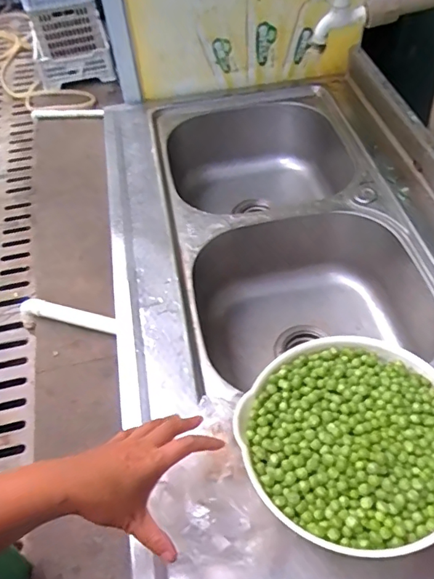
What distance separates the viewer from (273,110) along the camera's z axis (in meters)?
1.120

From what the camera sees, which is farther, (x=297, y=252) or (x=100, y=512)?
(x=297, y=252)

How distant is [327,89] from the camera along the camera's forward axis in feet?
3.749

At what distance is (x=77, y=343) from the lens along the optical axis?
1.870 metres

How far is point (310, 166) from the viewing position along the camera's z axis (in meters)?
1.205

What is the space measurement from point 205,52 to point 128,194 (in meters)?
0.371

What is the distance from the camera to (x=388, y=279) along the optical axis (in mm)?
918

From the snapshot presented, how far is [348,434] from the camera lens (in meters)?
0.473

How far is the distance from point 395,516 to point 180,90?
973 millimetres

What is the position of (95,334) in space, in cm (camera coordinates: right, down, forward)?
(-46.6, 17.3, 191.7)

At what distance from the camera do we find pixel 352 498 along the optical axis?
444 millimetres

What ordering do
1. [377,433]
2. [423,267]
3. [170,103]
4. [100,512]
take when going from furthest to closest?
[170,103] > [423,267] > [377,433] > [100,512]

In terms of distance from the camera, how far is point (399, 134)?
92.4 cm

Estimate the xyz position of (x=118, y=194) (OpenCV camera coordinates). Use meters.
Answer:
(-0.183, -0.177, 0.934)

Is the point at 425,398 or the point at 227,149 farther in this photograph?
the point at 227,149

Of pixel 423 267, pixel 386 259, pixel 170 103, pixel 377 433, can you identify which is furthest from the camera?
pixel 170 103

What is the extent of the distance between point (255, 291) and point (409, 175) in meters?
0.354

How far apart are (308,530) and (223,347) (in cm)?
54.8

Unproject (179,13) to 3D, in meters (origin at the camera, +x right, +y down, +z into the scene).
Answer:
(-0.072, -0.532, 0.967)

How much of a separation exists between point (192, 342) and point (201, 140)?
2.004 ft

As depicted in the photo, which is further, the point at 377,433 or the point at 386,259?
the point at 386,259

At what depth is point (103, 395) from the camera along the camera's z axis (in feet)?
5.453

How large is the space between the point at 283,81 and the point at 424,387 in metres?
0.867
